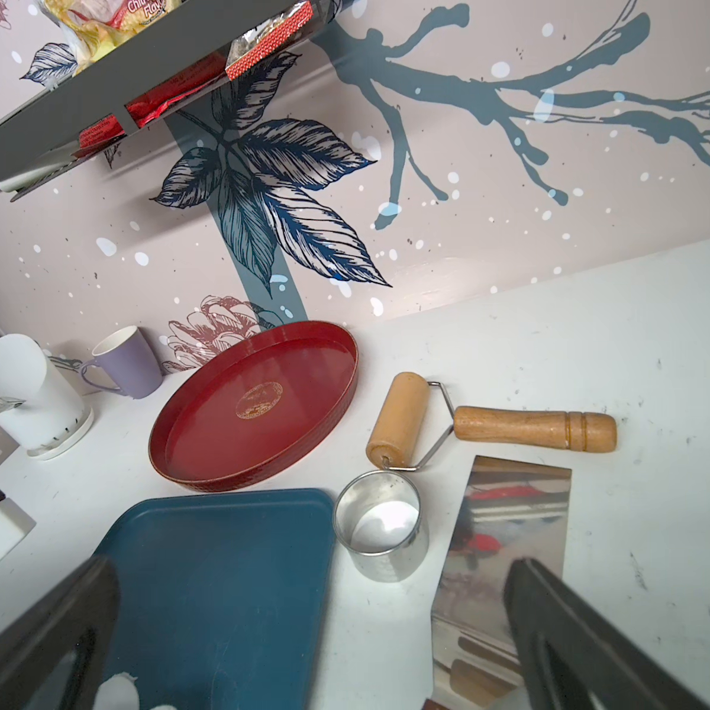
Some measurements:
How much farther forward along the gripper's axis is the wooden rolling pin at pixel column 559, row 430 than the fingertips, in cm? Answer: 18.9 centimetres
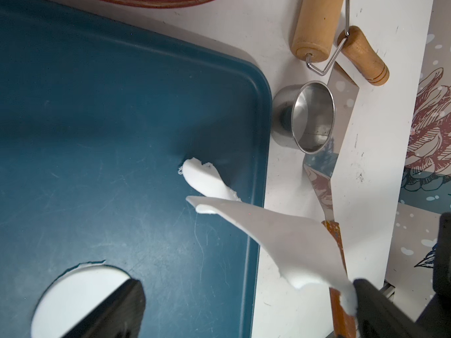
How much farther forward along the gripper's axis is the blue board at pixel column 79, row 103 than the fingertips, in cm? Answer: 7.7 centimetres
